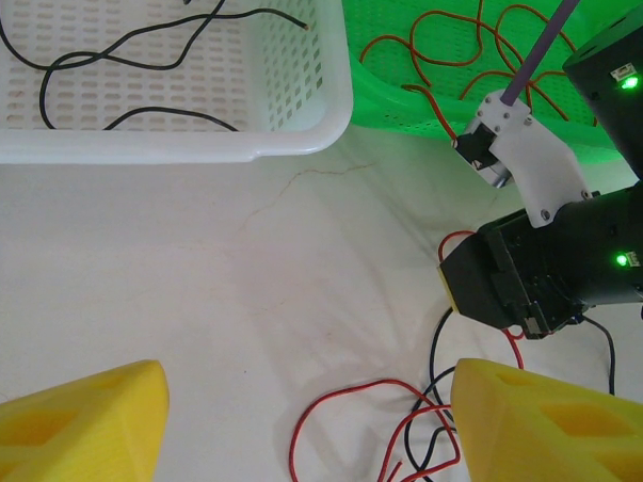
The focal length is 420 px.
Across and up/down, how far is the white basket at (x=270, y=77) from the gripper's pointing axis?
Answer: 2.8 cm to the left / 3.5 cm up
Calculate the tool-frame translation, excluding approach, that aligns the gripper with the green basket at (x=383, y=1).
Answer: 7.4 cm to the right / 9.3 cm up
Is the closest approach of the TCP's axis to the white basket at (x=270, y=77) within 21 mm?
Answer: No
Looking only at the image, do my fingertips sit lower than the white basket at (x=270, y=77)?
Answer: Yes
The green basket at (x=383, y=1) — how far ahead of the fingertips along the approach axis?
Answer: Around 39.0 cm
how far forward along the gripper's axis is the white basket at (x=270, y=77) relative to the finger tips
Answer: Around 27.2 cm
